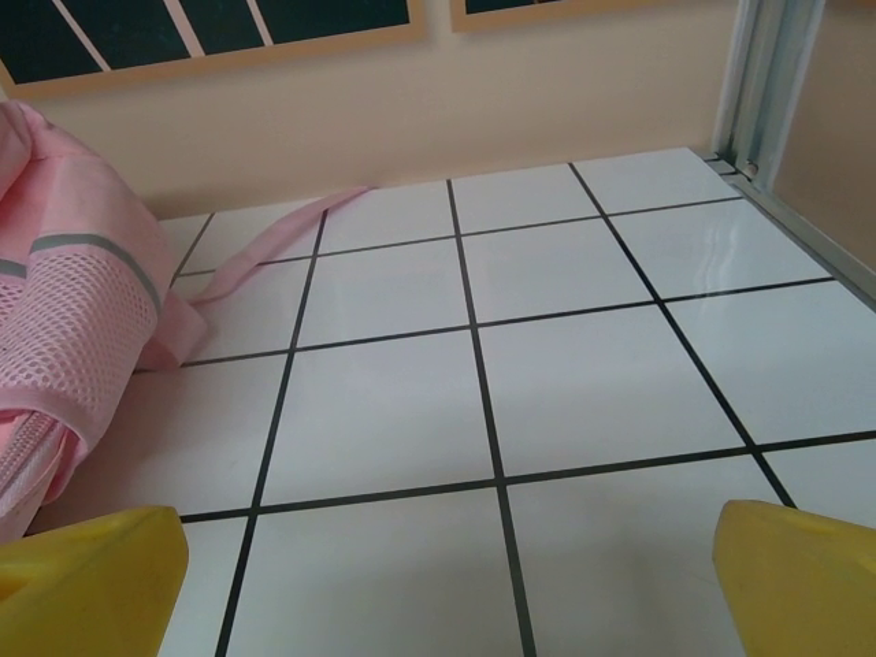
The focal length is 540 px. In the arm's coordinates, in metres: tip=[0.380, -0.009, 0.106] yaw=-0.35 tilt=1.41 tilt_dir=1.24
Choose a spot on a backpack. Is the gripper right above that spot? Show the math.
Backpack: pixel (75, 294)
Spot straight below the gripper: below the picture
Error right in the picture ≈ -0.143 m
Error up in the picture ≈ 0.121 m
Picture right, in the arm's axes = (cos(yaw), sin(yaw)) = (cos(-0.35), sin(-0.35)) = (0.939, -0.343)
Picture up, in the arm's axes = (-sin(yaw), cos(yaw)) = (0.343, 0.939)
Move = error right × picture right + error up × picture up = -0.143 × (0.939, -0.343) + 0.121 × (0.343, 0.939) = (-0.093, 0.163) m
New position = tip + move = (0.380, -0.009) + (-0.093, 0.163) = (0.287, 0.154) m
Distance to move = √((-0.093)² + 0.163²) = 0.188 m
Lined up (within 0.02 m)? 0.188 ≥ 0.02, so no
